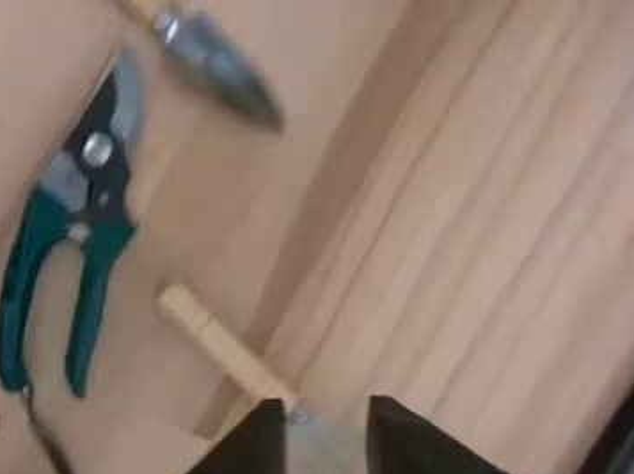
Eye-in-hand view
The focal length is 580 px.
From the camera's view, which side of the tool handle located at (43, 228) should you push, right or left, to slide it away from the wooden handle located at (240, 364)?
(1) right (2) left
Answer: (1) right
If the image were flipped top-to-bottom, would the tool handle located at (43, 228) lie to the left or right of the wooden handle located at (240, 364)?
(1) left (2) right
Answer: (1) left
